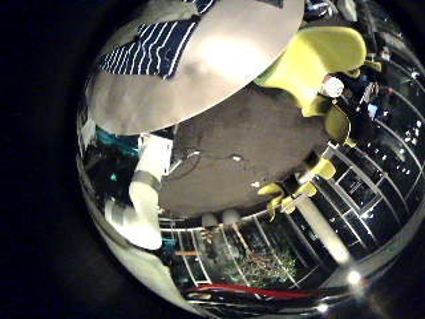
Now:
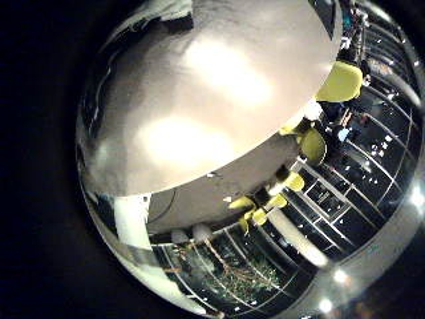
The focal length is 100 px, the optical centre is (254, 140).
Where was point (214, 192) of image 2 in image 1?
[242, 176]
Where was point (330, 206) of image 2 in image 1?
[363, 200]
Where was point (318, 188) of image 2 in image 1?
[351, 177]
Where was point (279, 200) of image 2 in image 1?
[308, 187]
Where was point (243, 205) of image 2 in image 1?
[272, 192]
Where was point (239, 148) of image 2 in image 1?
[216, 96]
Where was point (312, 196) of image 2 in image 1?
[344, 185]
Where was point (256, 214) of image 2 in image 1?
[285, 202]
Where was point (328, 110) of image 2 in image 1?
[352, 87]
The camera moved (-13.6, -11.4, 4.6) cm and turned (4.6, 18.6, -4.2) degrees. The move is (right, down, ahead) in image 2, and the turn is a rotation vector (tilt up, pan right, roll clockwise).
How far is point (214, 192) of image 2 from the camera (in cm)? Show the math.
Match in image 1: (242, 176)
Lens distortion: too large to triangulate
Depth ≈ 147.3 cm
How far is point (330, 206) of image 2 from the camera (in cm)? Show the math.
Match in image 1: (363, 200)
Lens distortion: too large to triangulate
Depth ≈ 396.4 cm
